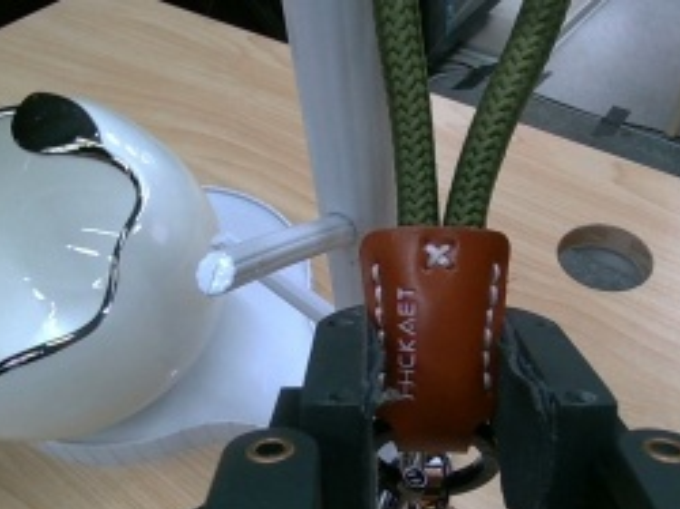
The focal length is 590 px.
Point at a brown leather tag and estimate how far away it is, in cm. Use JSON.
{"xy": [431, 265], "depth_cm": 8.7}
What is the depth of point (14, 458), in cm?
26.0
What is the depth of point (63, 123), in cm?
20.5
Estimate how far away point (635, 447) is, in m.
0.070
